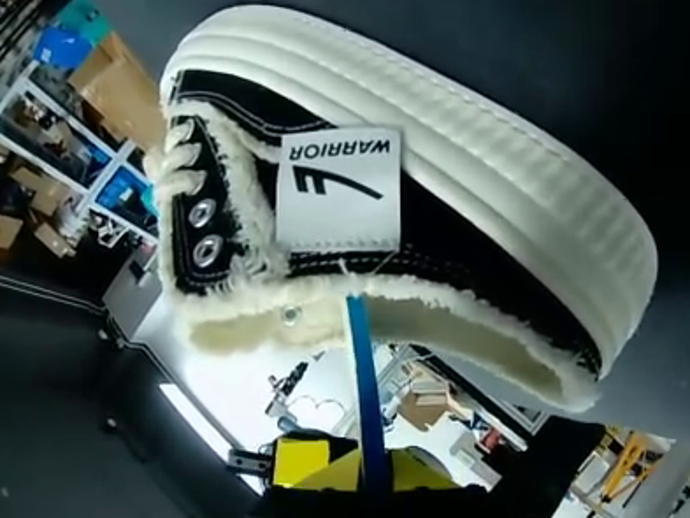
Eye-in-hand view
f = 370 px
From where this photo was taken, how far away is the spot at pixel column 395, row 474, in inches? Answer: 3.2
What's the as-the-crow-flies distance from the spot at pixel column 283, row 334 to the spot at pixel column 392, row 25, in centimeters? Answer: 12.9
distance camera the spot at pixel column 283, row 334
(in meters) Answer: 0.160
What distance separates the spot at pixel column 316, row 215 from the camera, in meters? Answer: 0.100
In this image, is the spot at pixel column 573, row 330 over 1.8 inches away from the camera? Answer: yes
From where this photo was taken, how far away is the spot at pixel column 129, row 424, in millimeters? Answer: 3063
